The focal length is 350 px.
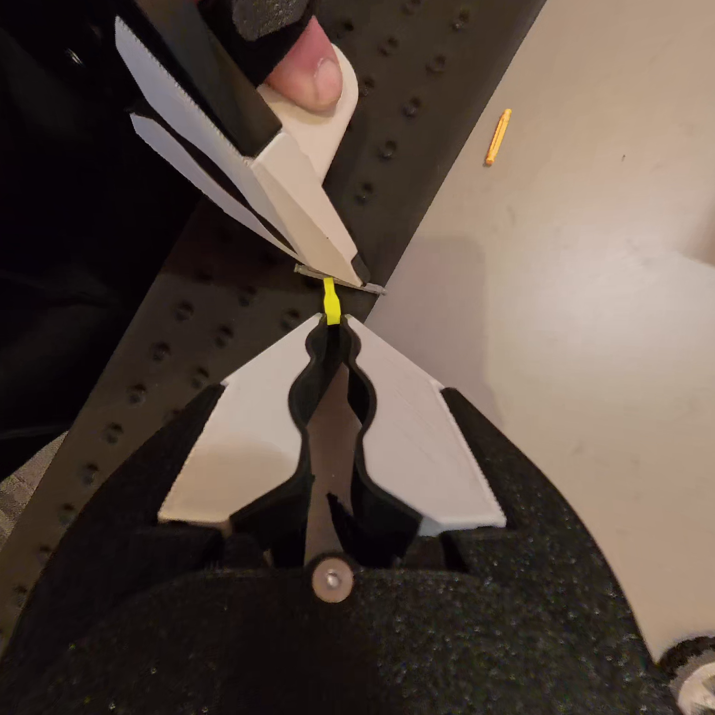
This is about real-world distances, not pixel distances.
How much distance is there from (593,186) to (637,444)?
4.31 inches

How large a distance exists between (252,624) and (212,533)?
0.060ft

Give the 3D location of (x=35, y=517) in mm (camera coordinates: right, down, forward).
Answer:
(-154, 76, 160)

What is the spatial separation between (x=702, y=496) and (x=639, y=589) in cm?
4.2

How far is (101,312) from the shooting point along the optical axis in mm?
201

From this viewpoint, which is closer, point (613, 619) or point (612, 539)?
point (613, 619)

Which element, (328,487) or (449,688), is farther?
(328,487)

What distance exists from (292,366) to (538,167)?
149mm

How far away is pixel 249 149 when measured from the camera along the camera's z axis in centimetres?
9.5

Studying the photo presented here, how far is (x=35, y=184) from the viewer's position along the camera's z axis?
0.151 metres

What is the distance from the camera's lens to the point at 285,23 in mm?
85

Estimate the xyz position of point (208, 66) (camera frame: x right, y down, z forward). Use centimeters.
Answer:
(-3.6, -6.9, 8.1)

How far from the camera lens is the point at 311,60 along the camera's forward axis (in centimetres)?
10.1

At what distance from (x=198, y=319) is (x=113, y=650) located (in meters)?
0.136

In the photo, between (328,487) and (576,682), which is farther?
(328,487)

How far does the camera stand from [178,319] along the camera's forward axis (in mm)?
161

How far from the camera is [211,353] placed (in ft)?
0.512

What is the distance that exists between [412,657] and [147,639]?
0.111 feet

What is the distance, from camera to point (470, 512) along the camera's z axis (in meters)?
0.067

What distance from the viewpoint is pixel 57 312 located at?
18.1cm

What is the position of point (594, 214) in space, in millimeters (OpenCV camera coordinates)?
(101, -62, 159)
